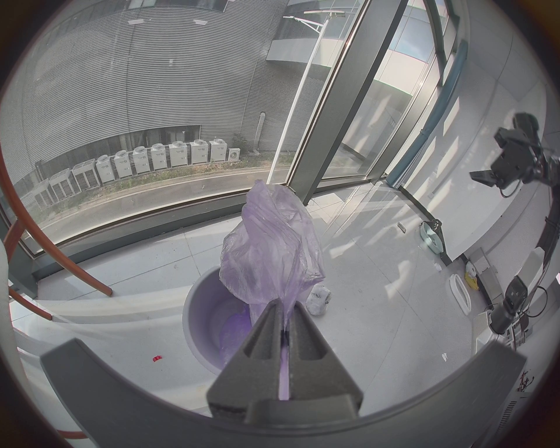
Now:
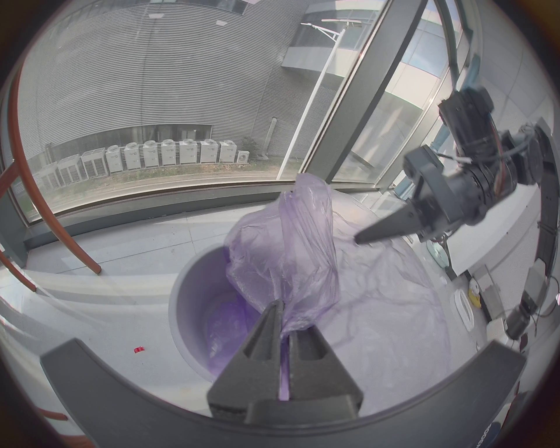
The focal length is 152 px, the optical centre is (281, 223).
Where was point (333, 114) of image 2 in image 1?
[323, 105]
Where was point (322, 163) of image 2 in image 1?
[313, 156]
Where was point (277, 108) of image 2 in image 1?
[264, 104]
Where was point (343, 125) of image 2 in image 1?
[332, 117]
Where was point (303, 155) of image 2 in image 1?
[294, 147]
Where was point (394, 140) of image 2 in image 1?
[387, 126]
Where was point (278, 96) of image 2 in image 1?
[266, 91]
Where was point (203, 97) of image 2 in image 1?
[188, 100]
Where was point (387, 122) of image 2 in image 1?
[379, 110]
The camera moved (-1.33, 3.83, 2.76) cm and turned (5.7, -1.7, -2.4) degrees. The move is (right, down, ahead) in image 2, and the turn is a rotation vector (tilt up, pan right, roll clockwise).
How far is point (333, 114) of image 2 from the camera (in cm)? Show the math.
In image 1: (323, 105)
Lens distortion: too large to triangulate
Depth ≈ 60.5 cm
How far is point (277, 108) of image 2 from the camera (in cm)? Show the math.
In image 1: (264, 104)
Lens distortion: too large to triangulate
Depth ≈ 49.4 cm
